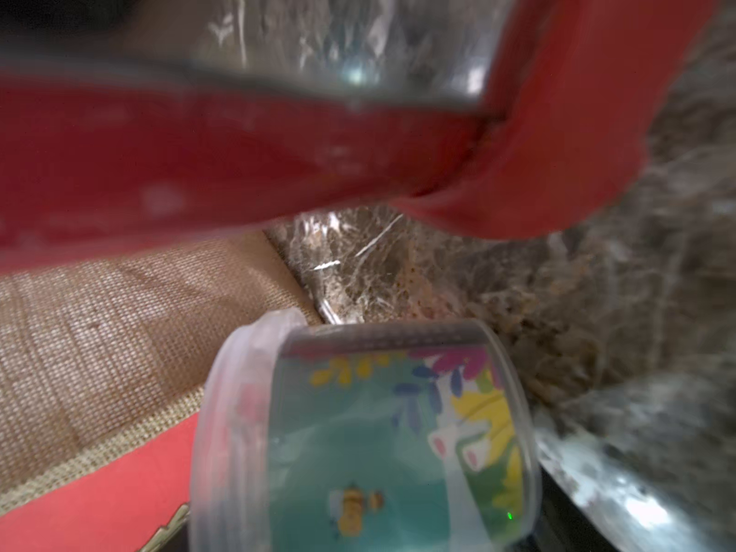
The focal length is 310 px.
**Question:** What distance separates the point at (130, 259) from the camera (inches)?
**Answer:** Maybe 7.1 in.

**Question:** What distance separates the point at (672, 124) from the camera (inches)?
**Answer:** Maybe 2.2 in.

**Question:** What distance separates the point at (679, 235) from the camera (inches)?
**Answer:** Maybe 2.3 in.

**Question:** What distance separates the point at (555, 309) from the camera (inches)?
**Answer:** Maybe 3.2 in.

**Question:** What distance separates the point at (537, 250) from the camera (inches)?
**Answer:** Maybe 3.2 in.

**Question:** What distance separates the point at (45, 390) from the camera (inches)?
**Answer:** Maybe 5.4 in.

